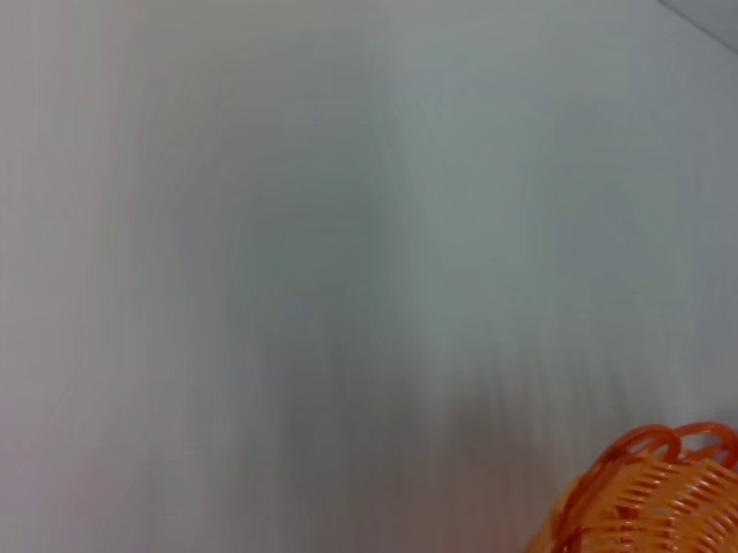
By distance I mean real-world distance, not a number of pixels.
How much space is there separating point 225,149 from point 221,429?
87mm

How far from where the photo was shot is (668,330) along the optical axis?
35.8 centimetres

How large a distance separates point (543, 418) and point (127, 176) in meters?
0.18

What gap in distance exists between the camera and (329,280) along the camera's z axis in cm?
23.0

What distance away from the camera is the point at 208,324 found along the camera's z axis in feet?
0.65

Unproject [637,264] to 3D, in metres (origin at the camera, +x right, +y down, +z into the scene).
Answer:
(0.139, -0.008, 0.358)

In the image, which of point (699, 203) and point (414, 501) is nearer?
point (414, 501)

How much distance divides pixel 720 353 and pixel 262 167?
287 mm

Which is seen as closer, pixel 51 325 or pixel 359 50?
pixel 51 325

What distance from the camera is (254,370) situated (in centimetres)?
20.3

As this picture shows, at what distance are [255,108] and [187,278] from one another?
0.07 metres

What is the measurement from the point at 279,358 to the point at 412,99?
0.431 feet

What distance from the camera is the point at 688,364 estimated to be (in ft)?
1.18

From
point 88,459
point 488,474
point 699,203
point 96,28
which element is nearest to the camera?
point 88,459

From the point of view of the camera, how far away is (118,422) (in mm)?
176

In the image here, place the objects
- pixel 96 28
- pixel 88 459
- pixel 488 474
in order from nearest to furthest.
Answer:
pixel 88 459, pixel 96 28, pixel 488 474

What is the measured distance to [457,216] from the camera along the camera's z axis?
28.1 cm

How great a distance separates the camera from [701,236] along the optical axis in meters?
0.41

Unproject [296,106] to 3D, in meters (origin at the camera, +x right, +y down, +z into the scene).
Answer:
(-0.022, -0.060, 0.245)

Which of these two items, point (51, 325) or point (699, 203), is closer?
point (51, 325)

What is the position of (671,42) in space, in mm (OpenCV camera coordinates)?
(208, -160, 476)

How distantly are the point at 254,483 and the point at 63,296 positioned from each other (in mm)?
70

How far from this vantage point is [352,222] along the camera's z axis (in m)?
0.24
